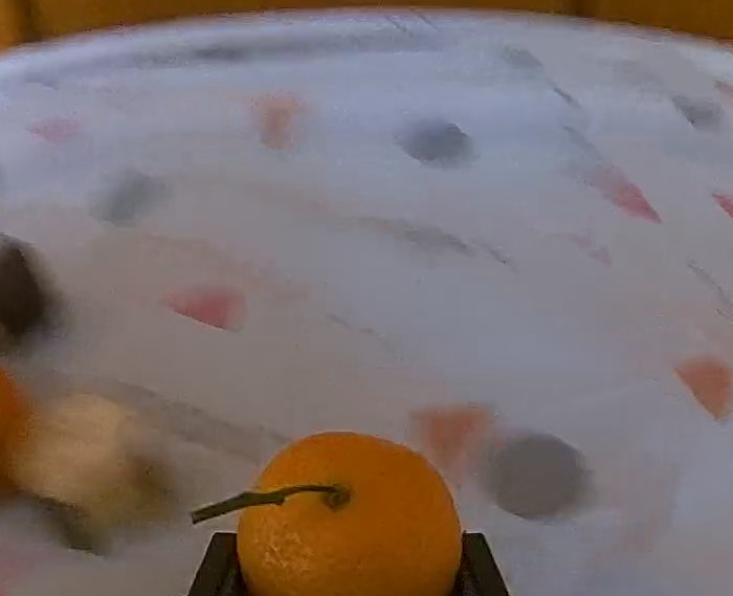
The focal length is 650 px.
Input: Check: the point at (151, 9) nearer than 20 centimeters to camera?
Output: nope
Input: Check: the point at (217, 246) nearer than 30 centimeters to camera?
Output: yep
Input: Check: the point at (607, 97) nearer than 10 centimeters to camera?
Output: nope
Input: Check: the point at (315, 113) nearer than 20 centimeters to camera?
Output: nope
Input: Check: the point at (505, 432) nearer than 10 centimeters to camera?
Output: nope
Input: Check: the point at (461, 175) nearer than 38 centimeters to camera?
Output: yep
